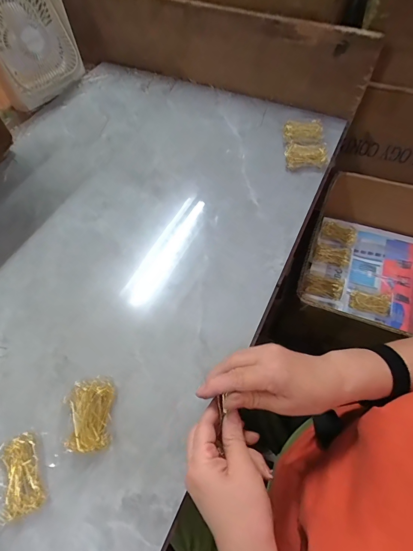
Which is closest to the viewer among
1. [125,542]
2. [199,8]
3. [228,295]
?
[125,542]

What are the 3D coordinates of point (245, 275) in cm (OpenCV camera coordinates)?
(5.6, 0.0, 44.6)

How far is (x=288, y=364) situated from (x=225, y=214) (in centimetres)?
27.7

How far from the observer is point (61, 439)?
0.330 m

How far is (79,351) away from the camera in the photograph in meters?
0.385

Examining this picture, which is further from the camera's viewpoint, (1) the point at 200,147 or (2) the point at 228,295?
(1) the point at 200,147

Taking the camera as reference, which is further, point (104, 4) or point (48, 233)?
point (104, 4)

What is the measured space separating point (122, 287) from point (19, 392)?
17.3 centimetres

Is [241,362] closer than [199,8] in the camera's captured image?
Yes

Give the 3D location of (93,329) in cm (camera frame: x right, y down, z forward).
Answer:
(-14.6, 7.0, 39.7)

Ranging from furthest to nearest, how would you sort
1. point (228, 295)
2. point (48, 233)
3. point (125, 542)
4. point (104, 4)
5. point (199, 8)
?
point (104, 4)
point (199, 8)
point (48, 233)
point (228, 295)
point (125, 542)

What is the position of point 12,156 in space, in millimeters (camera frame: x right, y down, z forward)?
(-373, -230, 593)

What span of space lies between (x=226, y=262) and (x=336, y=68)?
44.4 cm

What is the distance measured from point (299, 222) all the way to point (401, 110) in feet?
1.362

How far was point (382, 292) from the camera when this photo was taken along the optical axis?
633 millimetres

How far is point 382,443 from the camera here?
257 millimetres

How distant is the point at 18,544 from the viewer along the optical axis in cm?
29.2

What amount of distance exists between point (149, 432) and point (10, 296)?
26.8 cm

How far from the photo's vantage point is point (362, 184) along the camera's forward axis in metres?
0.658

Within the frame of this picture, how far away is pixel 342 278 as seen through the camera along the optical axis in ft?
2.172

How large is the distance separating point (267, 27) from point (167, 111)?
24.2cm

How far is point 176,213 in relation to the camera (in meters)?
0.502

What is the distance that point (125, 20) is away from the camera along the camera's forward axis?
0.677 m
